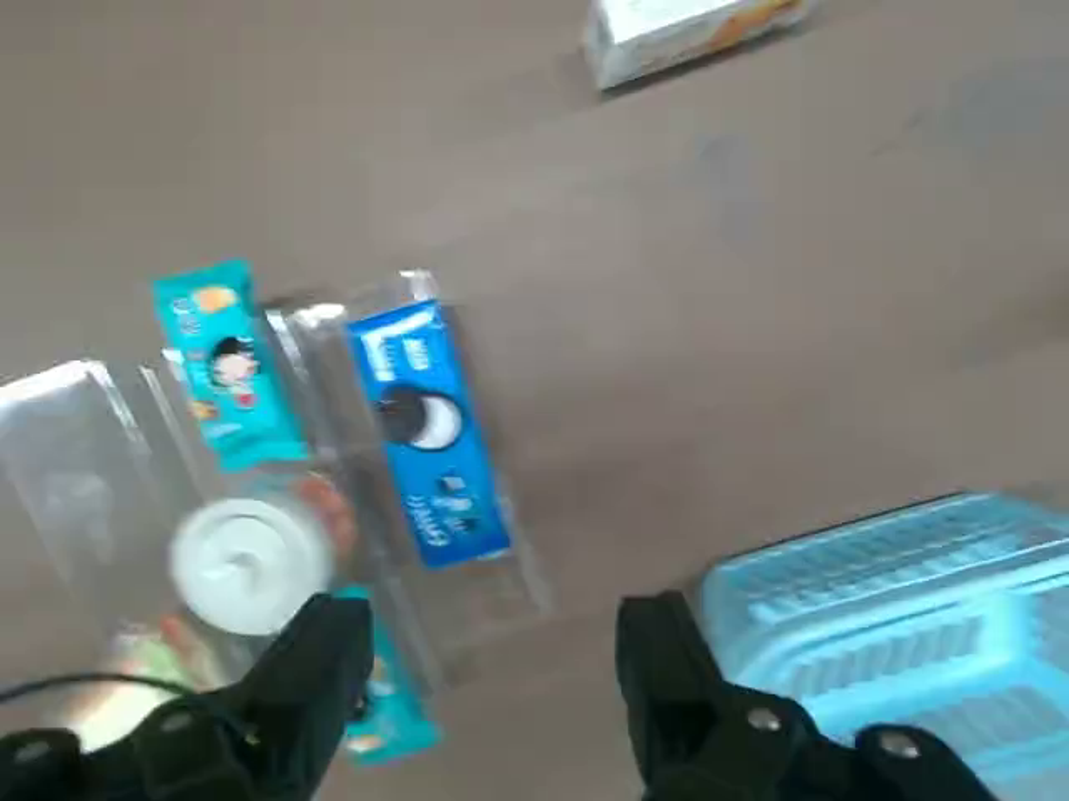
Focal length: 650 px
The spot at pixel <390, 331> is 0.086 m above the table.
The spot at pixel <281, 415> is 0.121 m above the table.
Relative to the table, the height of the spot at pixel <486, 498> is 0.087 m.
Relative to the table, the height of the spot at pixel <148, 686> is 0.177 m.
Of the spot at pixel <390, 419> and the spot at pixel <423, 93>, the spot at pixel <390, 419> is higher.
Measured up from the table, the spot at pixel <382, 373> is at 0.086 m.
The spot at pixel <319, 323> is 0.000 m above the table.
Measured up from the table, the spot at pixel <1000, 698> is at 0.028 m.
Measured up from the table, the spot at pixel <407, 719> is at 0.125 m.
